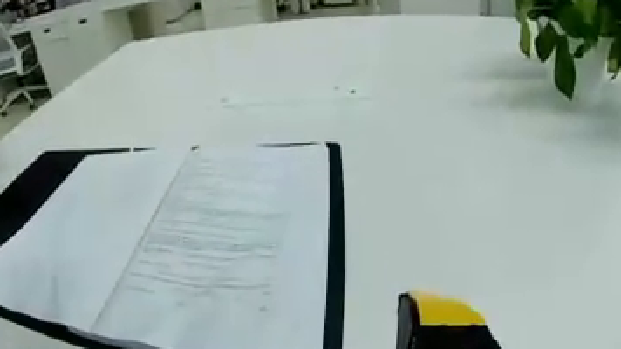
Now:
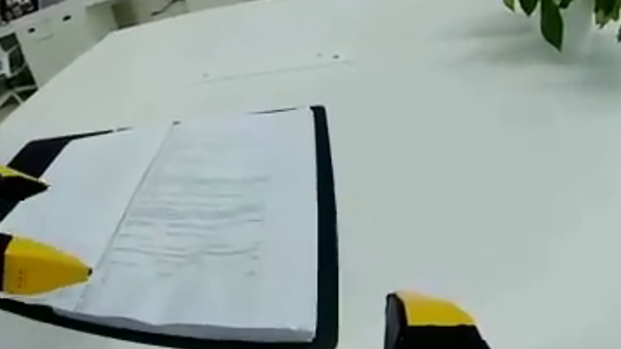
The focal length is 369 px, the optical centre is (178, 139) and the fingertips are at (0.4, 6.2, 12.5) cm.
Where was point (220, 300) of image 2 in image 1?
[232, 332]
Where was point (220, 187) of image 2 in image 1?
[236, 220]
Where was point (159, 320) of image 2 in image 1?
[172, 346]
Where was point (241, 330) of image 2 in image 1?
out of view
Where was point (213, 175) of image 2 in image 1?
[230, 207]
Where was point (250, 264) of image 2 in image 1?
[262, 299]
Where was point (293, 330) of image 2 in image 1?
out of view
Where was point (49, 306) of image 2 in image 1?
[64, 324]
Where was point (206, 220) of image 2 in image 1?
[222, 252]
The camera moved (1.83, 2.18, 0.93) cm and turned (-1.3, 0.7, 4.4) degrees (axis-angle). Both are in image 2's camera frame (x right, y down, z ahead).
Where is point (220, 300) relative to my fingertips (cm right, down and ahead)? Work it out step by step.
Same point in image 1: (232, 332)
Lens distortion: too large to triangulate
Depth ≈ 24.2 cm
Right of the camera ≈ 3.0 cm
Down from the camera ≈ 11.4 cm
Offset = (right, down, depth) − fingertips = (3.0, 11.4, 24.2) − (0.4, 6.2, 12.5) = (2.6, 5.2, 11.7) cm
Between the fingers? no
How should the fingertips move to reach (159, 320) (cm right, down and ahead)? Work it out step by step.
Same point in image 1: (172, 346)
Lens distortion: too large to triangulate
Depth ≈ 24.1 cm
Right of the camera ≈ -1.4 cm
Down from the camera ≈ 12.9 cm
Offset = (right, down, depth) − fingertips = (-1.4, 12.9, 24.1) − (0.4, 6.2, 12.5) = (-1.8, 6.7, 11.6) cm
Between the fingers? no
